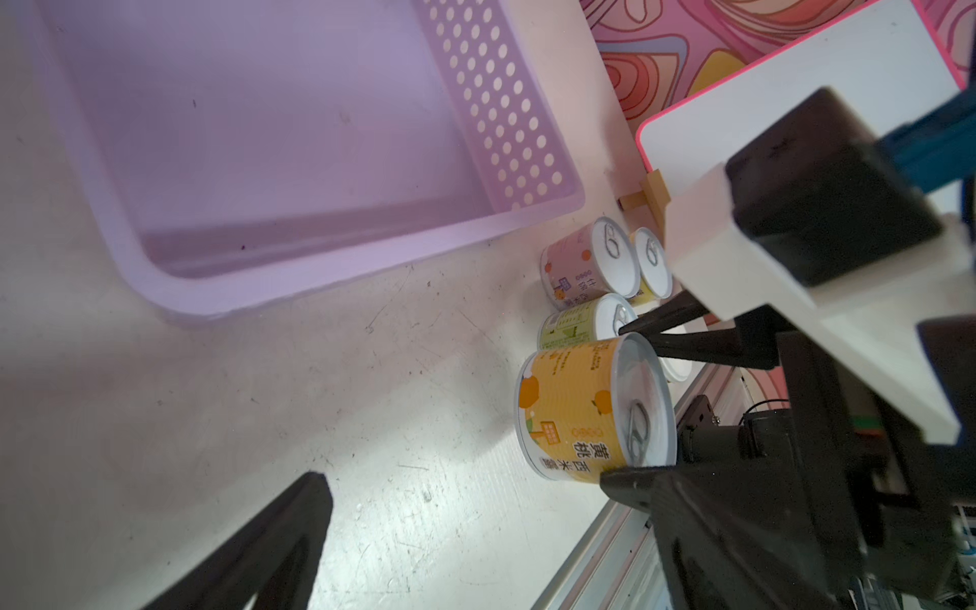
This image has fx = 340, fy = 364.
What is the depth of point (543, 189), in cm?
28.2
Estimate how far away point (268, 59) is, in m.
0.21
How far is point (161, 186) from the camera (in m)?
0.16
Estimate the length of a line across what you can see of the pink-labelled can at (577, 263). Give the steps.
True span ≈ 9.6 cm
Opposite edges: (540, 271), (635, 253)
Span in the image = √((635 − 540)² + (271 − 253)²) = 97 px
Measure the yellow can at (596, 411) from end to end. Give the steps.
True span ≈ 9.6 cm
Opposite edges: (516, 427), (669, 397)
Span in the image = √((669 − 516)² + (427 − 397)²) = 156 px
